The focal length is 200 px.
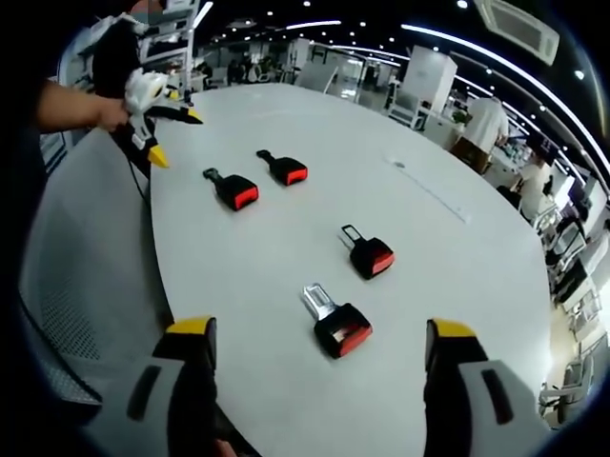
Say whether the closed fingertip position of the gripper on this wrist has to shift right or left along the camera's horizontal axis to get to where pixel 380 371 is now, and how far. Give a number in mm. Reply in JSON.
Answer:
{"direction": "right", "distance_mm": 71}

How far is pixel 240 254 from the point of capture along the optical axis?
0.249 meters

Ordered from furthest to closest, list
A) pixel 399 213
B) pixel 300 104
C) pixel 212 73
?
pixel 212 73 → pixel 300 104 → pixel 399 213

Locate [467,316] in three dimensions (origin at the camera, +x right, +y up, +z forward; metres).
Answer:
(0.239, -0.129, 0.221)

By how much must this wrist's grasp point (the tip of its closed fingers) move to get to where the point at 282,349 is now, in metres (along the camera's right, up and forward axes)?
(-0.033, -0.057, 0.053)

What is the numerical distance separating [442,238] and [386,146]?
407 mm

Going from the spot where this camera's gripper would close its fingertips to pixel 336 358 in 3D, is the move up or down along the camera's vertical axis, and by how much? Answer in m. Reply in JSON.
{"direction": "down", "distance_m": 0.068}

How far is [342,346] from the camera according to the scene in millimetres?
168

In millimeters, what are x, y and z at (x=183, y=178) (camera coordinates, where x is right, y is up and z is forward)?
(-262, 111, 343)

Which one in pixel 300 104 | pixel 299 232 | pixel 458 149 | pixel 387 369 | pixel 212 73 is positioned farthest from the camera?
pixel 212 73

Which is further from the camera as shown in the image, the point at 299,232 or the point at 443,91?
the point at 443,91

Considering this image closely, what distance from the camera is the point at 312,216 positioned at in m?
0.314

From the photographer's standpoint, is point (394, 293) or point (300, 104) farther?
point (300, 104)

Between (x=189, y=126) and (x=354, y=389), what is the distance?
83.8 cm

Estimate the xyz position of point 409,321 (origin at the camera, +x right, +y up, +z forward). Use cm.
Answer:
(12.3, -11.1, 21.5)

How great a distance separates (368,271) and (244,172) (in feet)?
0.973

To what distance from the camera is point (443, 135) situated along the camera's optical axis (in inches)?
84.02

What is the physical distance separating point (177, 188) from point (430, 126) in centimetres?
317.9

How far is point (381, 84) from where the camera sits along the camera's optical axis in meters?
3.390

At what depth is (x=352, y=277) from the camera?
250mm

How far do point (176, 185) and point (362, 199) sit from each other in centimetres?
36.5

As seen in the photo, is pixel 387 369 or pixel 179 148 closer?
pixel 387 369

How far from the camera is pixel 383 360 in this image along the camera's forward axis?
180 mm

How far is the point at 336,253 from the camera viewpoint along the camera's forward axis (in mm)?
272

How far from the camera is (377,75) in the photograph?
10.891 ft

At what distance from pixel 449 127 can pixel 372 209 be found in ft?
9.320

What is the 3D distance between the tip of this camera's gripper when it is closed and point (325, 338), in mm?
67
